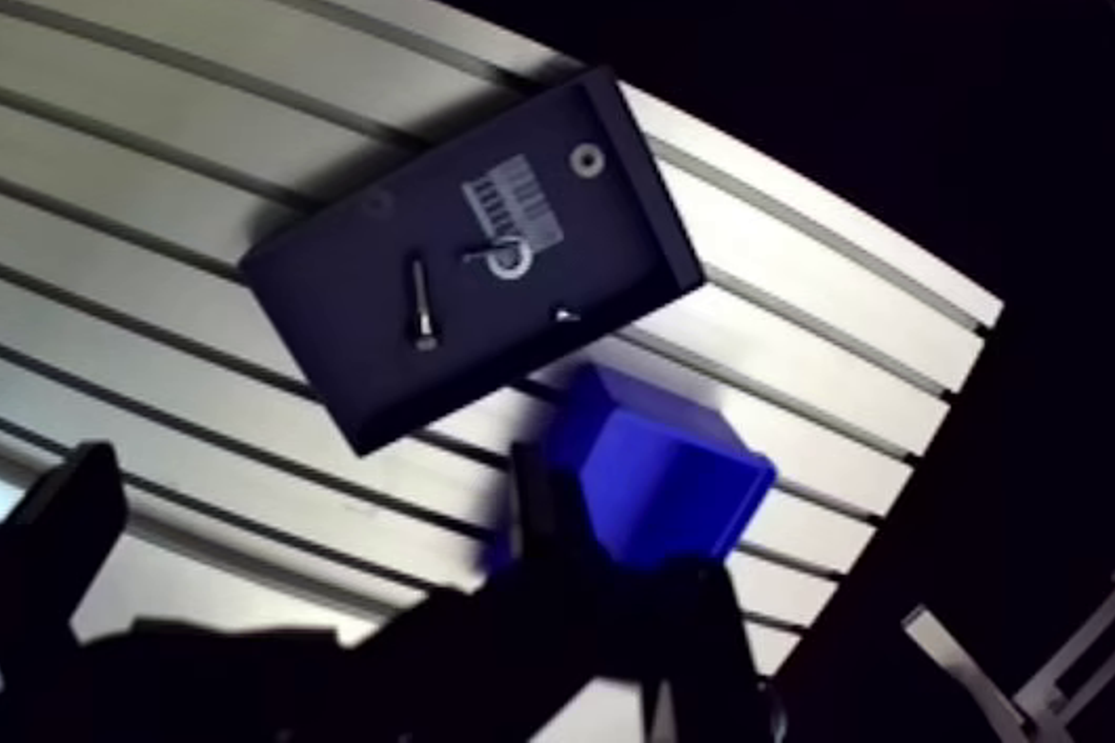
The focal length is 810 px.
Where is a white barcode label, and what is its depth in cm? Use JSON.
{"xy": [503, 194], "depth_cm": 40.9}
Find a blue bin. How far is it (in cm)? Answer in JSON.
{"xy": [676, 483], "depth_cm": 47.4}
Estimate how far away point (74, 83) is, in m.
0.383
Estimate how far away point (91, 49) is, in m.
0.378
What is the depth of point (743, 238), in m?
0.425
